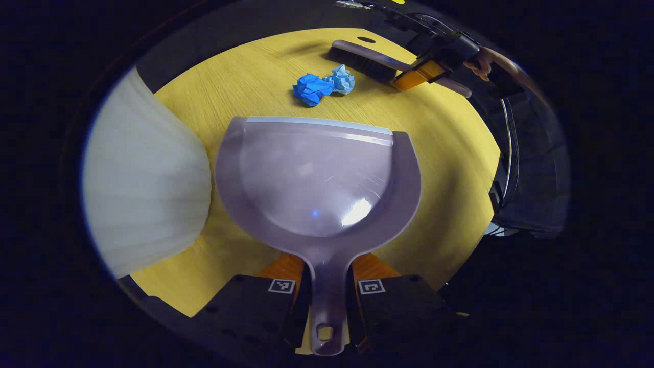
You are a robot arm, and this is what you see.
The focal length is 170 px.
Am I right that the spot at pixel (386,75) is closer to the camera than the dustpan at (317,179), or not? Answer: No
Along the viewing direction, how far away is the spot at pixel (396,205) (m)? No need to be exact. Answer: 0.15 m
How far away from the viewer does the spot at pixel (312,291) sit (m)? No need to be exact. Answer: 0.09 m
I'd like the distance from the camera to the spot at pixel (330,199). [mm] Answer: 157 mm
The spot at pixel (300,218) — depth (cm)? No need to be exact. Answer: 15 cm
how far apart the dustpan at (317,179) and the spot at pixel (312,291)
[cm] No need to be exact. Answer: 11 cm
